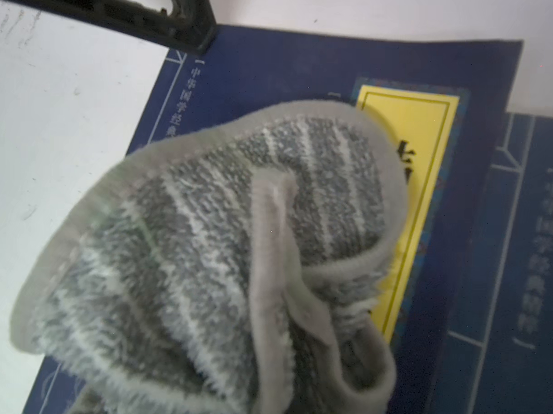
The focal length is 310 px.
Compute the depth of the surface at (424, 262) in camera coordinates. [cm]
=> approximately 10.0 cm
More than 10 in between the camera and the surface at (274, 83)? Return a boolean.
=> false
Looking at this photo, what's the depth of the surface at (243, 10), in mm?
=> approximately 132 mm
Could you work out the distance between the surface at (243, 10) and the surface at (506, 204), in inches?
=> approximately 4.7 in
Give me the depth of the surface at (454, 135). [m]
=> approximately 0.103 m
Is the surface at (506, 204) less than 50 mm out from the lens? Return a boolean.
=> false
